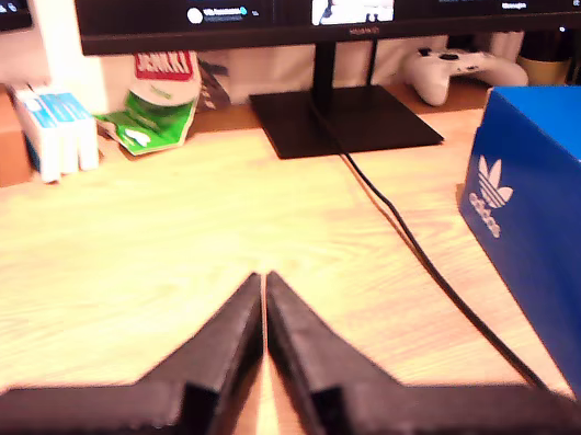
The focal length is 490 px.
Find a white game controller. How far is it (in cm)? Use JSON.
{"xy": [428, 70], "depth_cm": 64.8}
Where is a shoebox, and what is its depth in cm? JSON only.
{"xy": [525, 199], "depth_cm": 32.2}
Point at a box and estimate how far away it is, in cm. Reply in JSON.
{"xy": [1, 125], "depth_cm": 46.1}
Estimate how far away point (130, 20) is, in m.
0.461
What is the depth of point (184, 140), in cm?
55.7
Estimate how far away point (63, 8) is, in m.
0.542
